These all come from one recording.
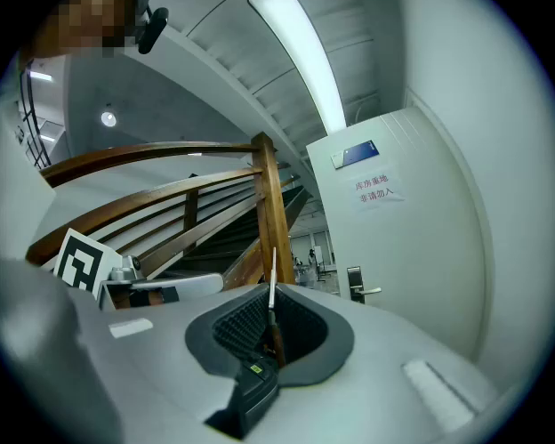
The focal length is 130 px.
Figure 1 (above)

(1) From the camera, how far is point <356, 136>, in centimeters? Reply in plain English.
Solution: About 72.7 centimetres from the camera.
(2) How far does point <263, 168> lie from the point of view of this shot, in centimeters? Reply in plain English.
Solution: About 102.5 centimetres.
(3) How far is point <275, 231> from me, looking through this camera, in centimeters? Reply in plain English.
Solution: 88.8 centimetres from the camera.
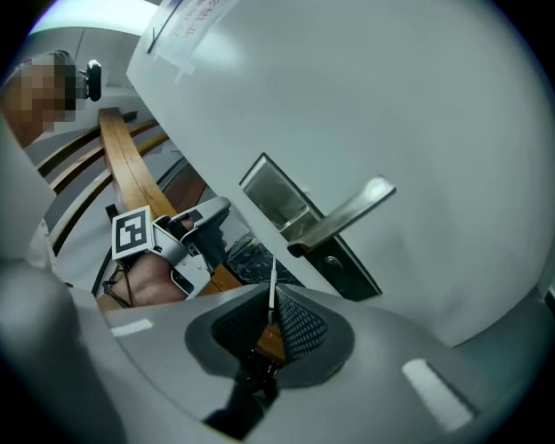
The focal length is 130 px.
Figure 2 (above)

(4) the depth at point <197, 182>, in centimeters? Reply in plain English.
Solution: I'd say 83.0 centimetres.
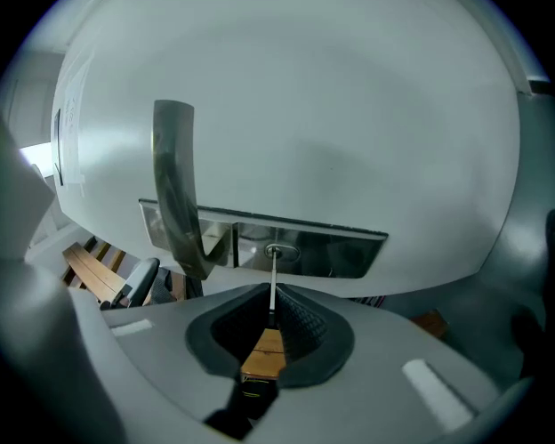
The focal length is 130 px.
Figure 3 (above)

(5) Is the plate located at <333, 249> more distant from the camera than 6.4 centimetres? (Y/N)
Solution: Y
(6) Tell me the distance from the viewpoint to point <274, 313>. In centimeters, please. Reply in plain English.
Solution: Its depth is about 9.7 centimetres.
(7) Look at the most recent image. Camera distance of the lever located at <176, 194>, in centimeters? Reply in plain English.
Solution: Estimated at 6.7 centimetres.
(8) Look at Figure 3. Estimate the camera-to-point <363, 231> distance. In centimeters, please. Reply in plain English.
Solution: About 13.4 centimetres.
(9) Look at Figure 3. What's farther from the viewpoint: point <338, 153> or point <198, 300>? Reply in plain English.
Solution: Point <338, 153>, by depth.
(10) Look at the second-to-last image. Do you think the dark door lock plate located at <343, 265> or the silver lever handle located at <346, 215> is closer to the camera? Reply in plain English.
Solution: Closer: the silver lever handle
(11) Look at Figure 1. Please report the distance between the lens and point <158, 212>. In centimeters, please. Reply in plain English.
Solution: It's roughly 142.2 centimetres from the lens.
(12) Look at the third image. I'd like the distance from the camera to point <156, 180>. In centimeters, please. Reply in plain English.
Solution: I'd say 6.1 centimetres.
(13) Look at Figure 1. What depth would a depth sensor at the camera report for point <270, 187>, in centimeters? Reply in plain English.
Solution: Roughly 96.4 centimetres from the viewpoint.
